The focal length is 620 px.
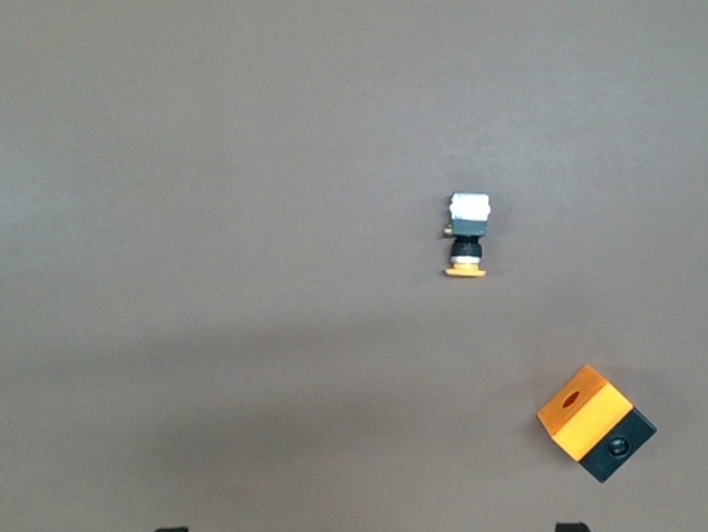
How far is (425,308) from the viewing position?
60.8 cm

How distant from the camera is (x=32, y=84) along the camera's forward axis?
2.077 ft

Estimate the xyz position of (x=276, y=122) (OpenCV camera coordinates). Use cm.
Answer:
(-7.2, -13.6, 61.1)

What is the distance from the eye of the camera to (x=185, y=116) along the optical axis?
62.0 centimetres

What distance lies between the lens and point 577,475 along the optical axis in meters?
0.603

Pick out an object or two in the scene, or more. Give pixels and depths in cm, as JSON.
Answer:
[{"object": "yellow-capped push button", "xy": [466, 233], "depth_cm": 57.1}, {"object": "orange cube", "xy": [596, 422], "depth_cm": 52.4}]

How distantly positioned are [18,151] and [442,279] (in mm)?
431

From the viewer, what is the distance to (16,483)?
0.668 m

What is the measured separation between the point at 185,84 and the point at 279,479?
0.402m

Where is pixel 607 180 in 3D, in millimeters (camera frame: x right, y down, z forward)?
(243, -82, 579)

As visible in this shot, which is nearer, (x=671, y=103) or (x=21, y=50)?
(x=671, y=103)

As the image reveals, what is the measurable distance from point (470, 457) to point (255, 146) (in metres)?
0.374

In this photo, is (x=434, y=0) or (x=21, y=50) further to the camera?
(x=21, y=50)

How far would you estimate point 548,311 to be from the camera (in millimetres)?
594

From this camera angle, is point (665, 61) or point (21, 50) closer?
point (665, 61)

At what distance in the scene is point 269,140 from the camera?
2.010ft

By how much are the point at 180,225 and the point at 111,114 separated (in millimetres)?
122

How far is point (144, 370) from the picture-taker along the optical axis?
2.111 feet
